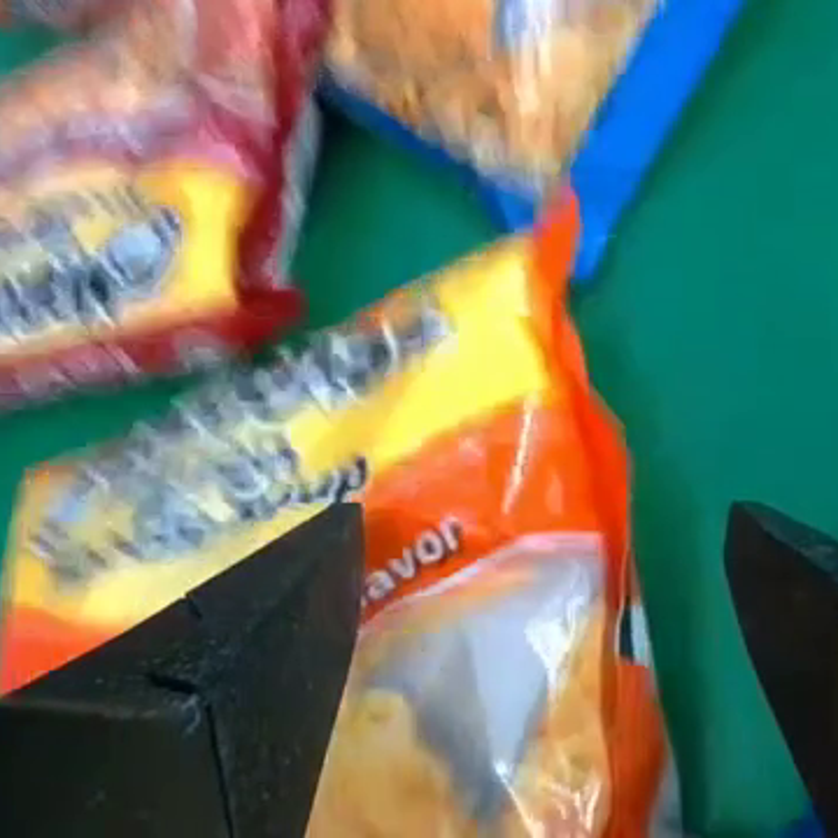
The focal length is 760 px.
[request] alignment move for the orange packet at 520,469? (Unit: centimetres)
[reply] left 0.6 centimetres, then up 1.2 centimetres
